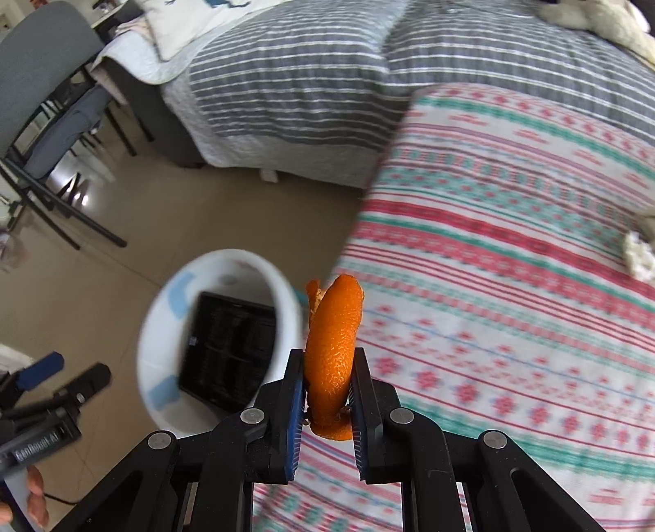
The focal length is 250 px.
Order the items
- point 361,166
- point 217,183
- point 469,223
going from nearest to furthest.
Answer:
point 469,223 → point 361,166 → point 217,183

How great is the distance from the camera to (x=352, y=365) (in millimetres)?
100

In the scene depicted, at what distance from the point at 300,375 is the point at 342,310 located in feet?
0.099

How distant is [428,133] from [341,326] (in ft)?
0.719

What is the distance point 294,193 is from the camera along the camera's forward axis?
29.85 inches

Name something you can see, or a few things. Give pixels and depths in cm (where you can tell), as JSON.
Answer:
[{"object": "curled orange peel", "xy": [334, 351], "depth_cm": 9.7}, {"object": "round white plastic bin", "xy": [286, 303]}]

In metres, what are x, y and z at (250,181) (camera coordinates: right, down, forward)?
(-0.256, -0.297, 0.834)

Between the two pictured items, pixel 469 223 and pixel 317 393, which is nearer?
pixel 317 393

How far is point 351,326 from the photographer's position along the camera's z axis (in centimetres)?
10.4

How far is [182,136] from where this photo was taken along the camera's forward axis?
2.411 feet

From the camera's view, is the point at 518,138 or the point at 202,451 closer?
the point at 202,451

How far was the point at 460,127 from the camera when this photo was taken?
0.219m

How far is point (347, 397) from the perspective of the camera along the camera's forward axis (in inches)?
3.79

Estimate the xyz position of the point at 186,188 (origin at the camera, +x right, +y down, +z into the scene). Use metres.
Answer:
(-0.570, -0.335, 0.943)

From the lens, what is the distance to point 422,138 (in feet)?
0.743

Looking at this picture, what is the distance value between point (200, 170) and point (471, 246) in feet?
3.497

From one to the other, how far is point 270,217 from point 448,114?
1.953 ft

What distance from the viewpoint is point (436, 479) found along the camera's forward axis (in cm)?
4.6
